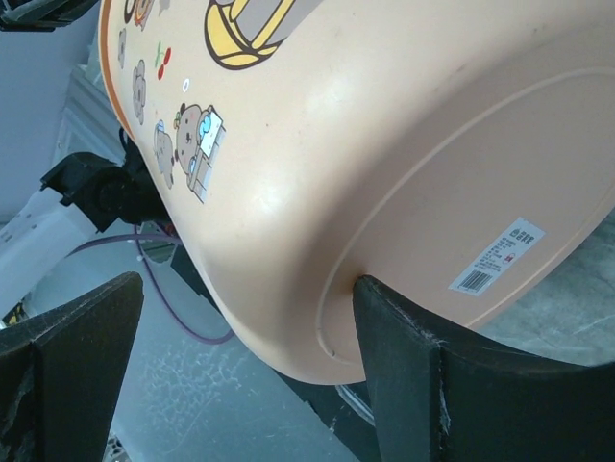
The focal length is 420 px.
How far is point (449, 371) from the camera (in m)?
0.07
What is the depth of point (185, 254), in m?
0.56
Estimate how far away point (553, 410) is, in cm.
5.0
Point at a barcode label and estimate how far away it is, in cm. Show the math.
Location: (523, 235)
Endpoints: (461, 292), (532, 225)
Apparent size = √((532 − 461)² + (292 − 225)²) = 98 px
Real size ≈ 3.8 cm
Distance = focal length × real size ÷ apparent size = 420 × 3.8 ÷ 98 = 16.3 cm
